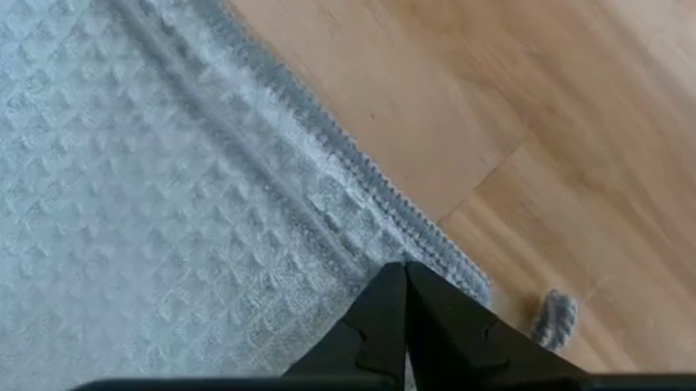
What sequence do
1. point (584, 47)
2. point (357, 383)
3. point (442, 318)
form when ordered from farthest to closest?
point (584, 47) > point (442, 318) > point (357, 383)

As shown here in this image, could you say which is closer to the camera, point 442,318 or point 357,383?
point 357,383

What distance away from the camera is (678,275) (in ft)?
0.33

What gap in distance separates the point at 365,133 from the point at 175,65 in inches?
1.80

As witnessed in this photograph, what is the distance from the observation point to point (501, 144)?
103 mm

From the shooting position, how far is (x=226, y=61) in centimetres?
10.3

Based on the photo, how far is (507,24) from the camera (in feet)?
0.33

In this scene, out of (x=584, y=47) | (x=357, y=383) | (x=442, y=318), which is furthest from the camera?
(x=584, y=47)

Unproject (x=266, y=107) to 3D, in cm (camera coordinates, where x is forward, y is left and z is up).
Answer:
(10.3, 1.8, 2.0)

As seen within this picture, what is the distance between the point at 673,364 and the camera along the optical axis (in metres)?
0.10

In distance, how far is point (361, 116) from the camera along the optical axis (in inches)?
4.18

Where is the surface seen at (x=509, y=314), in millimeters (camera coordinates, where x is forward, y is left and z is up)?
(108, -40, -29)

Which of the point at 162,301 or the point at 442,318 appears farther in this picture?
the point at 162,301

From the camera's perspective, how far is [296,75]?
0.350 ft

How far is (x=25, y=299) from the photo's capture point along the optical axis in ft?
0.38

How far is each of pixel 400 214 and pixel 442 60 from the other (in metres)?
0.04

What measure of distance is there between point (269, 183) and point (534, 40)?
67 millimetres

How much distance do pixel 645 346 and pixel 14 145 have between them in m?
0.16

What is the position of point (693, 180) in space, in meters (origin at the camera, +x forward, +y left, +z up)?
(0.099, -0.078, 0.003)

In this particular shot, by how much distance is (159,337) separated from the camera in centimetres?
11.2

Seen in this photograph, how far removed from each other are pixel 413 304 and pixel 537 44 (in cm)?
6.3

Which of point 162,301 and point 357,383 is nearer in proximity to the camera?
point 357,383

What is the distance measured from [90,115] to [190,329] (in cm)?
5.6
